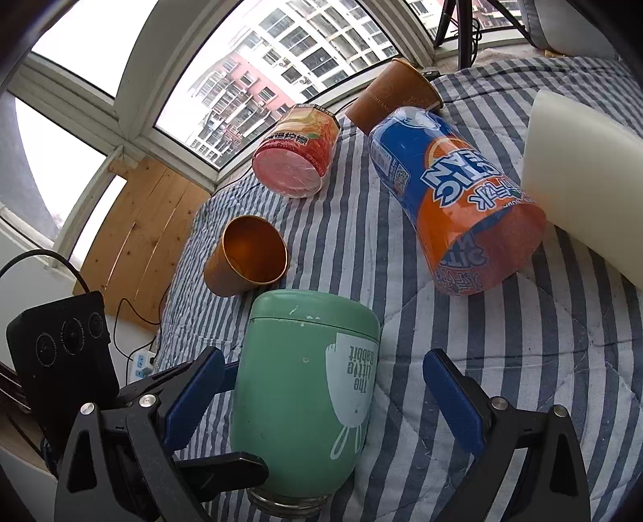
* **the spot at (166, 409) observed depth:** 6 centimetres
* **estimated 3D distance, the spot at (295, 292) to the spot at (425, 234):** 6 centimetres
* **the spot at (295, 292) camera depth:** 11 centimetres
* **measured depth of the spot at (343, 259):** 20 centimetres
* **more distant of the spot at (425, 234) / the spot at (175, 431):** the spot at (425, 234)
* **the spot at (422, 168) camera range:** 11 centimetres
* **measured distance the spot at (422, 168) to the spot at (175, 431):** 15 centimetres
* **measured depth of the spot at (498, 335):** 10 centimetres
